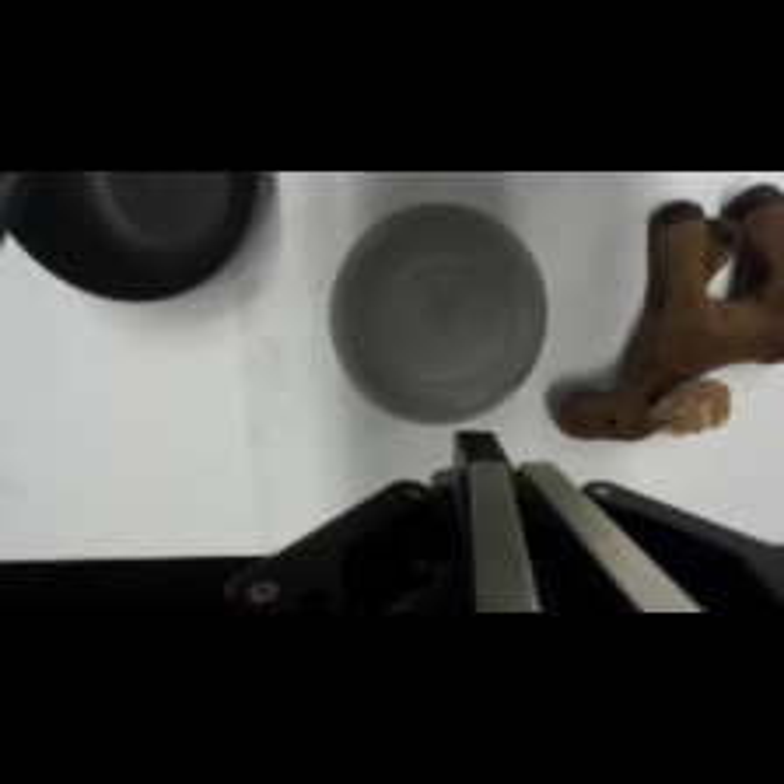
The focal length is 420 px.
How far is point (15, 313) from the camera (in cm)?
34.6
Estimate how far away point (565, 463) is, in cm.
38.3
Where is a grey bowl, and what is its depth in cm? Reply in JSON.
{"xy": [439, 313], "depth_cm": 28.9}
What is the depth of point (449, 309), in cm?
28.8
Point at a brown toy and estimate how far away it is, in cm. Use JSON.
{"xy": [663, 386], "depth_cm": 31.9}
